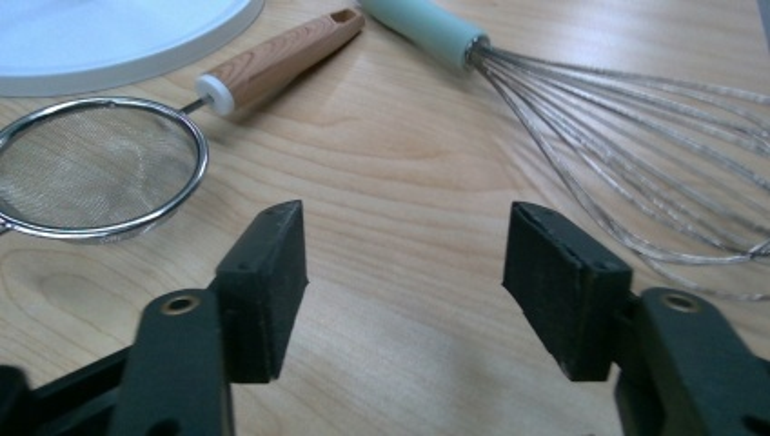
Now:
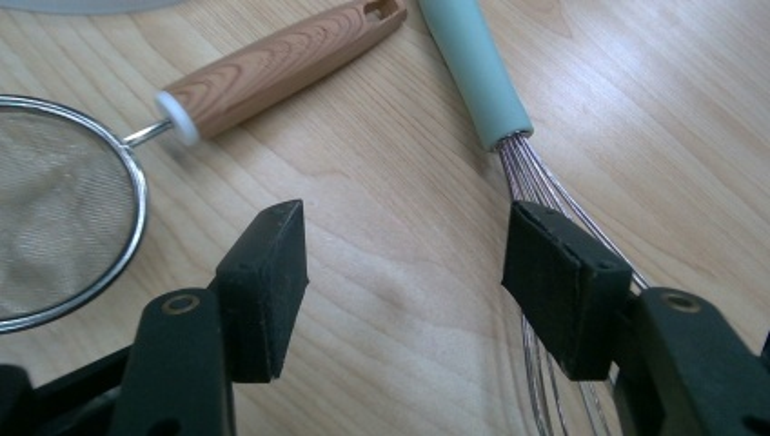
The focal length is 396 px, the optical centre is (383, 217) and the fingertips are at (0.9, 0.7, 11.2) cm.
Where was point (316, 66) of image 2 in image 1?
[307, 51]
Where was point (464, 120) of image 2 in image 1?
[435, 66]
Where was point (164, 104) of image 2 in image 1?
[205, 82]
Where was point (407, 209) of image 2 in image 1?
[415, 126]
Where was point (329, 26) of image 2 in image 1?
[310, 26]
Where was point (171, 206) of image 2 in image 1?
[221, 170]
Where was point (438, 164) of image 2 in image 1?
[427, 94]
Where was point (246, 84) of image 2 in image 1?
[258, 62]
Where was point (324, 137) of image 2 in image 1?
[330, 102]
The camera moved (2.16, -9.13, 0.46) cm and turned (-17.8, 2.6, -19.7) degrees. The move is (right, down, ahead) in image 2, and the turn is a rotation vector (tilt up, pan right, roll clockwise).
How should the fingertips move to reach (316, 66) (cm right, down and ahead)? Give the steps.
In image 1: (307, 51)
Lens distortion: small
Without the rotation = (307, 51) rotated by (17.8, -2.6, 19.7) degrees = (368, -147)
Parallax in y = -147 − 66 = -213 px
Pixels from centre = -147 − 217 = -364 px
Depth = (focal length × move down − pixels from centre × move ahead) ÷ parallax = (396 × (-9.13) − (-364) × 0.46) ÷ (-213) = (-3615.48 − (-167.44)) ÷ (-213) = -3448.04 ÷ (-213) = 16.2 cm
Right of the camera = (x − centre x) × depth ÷ focal length = (316 − 383) × 16.2 ÷ 396 = -2.7 cm
Down from the camera = (y − centre y) × depth ÷ focal length = (66 − 217) × 16.2 ÷ 396 = -6.2 cm
Offset = (right, down, depth) − fingertips = (-2.7, -6.2, 16.2) − (0.9, 0.7, 11.2) = (-3.6, -6.9, 5.0) cm
Between the fingers? no
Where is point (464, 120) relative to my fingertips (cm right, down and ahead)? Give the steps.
In image 1: (435, 66)
Lens distortion: small
Without the rotation = (435, 66) rotated by (17.8, -2.6, 19.7) degrees = (504, -64)
Parallax in y = -64 − 120 = -184 px
Pixels from centre = -64 − 217 = -281 px
Depth = (focal length × move down − pixels from centre × move ahead) ÷ parallax = (396 × (-9.13) − (-281) × 0.46) ÷ (-184) = (-3615.48 − (-129.26)) ÷ (-184) = -3486.22 ÷ (-184) = 18.9 cm
Right of the camera = (x − centre x) × depth ÷ focal length = (464 − 383) × 18.9 ÷ 396 = 3.9 cm
Down from the camera = (y − centre y) × depth ÷ focal length = (120 − 217) × 18.9 ÷ 396 = -4.6 cm
Offset = (right, down, depth) − fingertips = (3.9, -4.6, 18.9) − (0.9, 0.7, 11.2) = (3.0, -5.3, 7.7) cm
Between the fingers? no
